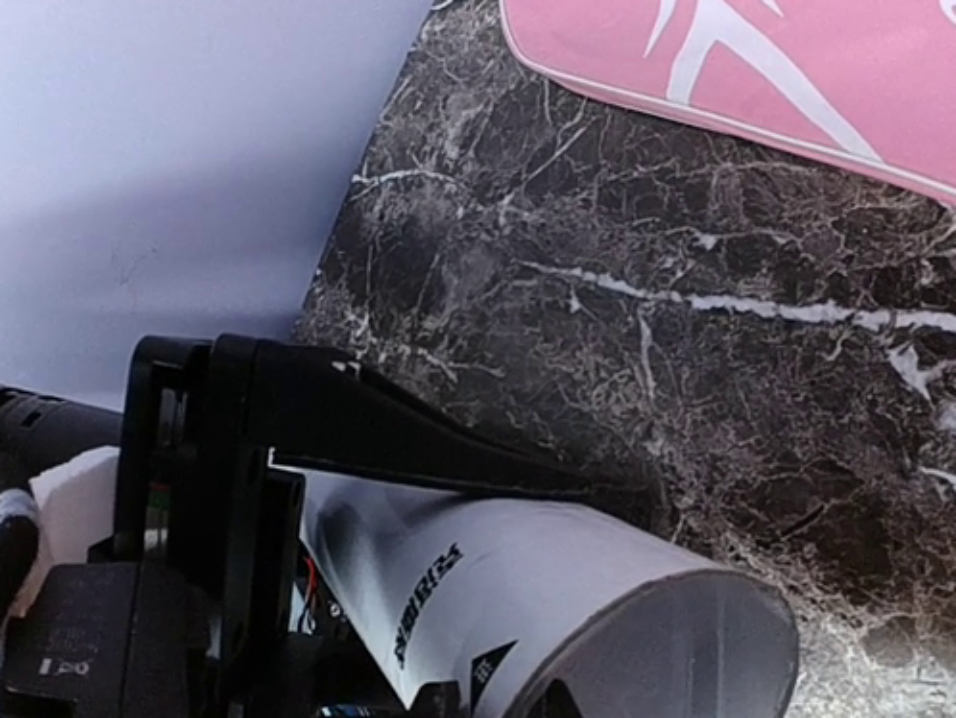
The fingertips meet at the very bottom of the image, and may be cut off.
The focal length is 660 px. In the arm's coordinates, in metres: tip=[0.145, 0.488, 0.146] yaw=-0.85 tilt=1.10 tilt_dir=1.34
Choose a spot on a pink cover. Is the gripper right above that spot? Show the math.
Pink cover: pixel (935, 54)
Going straight down, the gripper lands at: (491, 708)
Gap right in the image ≈ 0.088 m
Gap up in the image ≈ 0.176 m
Image right, in the arm's axes = (cos(yaw), sin(yaw)) = (cos(-0.85), sin(-0.85)) = (0.660, -0.751)
Image up, in the arm's axes = (-sin(yaw), cos(yaw)) = (0.751, 0.660)
Move = gap right * image right + gap up * image up = 0.088 * (0.660, -0.751) + 0.176 * (0.751, 0.660) = (0.190, 0.050) m
Target = tip + move = (0.145, 0.488) + (0.190, 0.050) = (0.335, 0.538) m
Length of the move = sqrt(0.190^2 + 0.050^2) = 0.196 m
Lined up (within 0.02 m)? 0.196 >= 0.02, so no
